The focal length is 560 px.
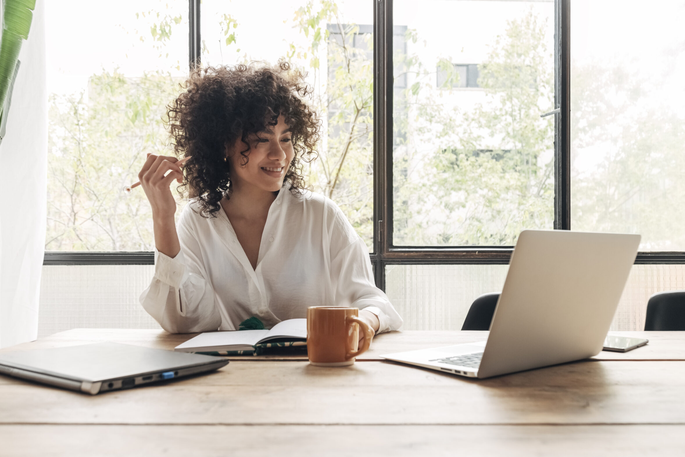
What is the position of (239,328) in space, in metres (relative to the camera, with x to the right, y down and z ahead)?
(-0.26, 0.25, 1.39)

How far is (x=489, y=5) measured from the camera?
103 inches

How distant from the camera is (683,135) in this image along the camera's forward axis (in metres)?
2.60

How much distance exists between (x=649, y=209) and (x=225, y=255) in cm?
201

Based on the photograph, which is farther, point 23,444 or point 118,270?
point 118,270

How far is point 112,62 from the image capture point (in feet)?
8.41

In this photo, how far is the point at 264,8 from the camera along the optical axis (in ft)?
8.45

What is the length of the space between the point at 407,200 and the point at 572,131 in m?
0.83

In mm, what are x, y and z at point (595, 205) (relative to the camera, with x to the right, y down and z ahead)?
(1170, -106, 2604)

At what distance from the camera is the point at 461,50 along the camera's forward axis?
261cm

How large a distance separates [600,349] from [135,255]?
2.05 meters

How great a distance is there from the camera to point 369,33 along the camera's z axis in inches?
102

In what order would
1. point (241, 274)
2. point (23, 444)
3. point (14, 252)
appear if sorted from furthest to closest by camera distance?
point (14, 252) → point (241, 274) → point (23, 444)

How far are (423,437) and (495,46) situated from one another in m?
2.35

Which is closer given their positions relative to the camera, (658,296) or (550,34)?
(658,296)

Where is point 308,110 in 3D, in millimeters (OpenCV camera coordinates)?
(-121, -414, 1967)

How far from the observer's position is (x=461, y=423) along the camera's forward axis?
0.65 metres

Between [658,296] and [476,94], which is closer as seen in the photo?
[658,296]

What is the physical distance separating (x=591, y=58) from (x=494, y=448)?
8.14 feet

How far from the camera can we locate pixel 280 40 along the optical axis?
8.46 ft

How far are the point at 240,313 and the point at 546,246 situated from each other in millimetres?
1085

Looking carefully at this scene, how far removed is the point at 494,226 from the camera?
2.59m

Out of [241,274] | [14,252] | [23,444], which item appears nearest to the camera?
[23,444]
